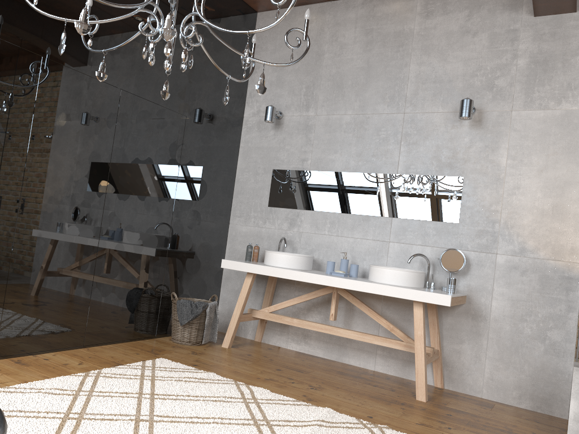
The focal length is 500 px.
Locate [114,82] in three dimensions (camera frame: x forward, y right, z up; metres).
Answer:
(3.83, -1.33, 1.03)

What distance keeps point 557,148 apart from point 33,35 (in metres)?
3.75

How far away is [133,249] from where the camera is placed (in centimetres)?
413

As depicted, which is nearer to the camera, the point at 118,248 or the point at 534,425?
the point at 534,425

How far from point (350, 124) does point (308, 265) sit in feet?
4.48

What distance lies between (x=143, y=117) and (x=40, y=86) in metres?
0.91

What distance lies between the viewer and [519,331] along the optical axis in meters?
3.73

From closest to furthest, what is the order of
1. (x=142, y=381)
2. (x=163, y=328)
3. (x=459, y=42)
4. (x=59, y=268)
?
(x=142, y=381) < (x=59, y=268) < (x=459, y=42) < (x=163, y=328)

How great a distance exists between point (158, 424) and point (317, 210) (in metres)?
2.62

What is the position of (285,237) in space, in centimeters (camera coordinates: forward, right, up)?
(484, -4, -19)

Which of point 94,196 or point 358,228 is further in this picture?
point 358,228

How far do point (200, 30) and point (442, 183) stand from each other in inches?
101

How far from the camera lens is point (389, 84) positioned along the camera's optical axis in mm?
4472

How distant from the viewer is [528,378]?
3.67 m

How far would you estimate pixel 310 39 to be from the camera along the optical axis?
4938 mm

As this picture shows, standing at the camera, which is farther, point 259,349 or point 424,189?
point 259,349

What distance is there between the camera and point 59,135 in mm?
3465

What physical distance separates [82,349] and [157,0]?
2536mm

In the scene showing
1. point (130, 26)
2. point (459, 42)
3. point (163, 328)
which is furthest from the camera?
point (163, 328)

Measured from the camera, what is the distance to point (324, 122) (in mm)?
4764

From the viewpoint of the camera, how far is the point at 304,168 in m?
4.82

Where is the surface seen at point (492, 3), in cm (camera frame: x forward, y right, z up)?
(409, 166, 175)

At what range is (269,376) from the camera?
3669 millimetres
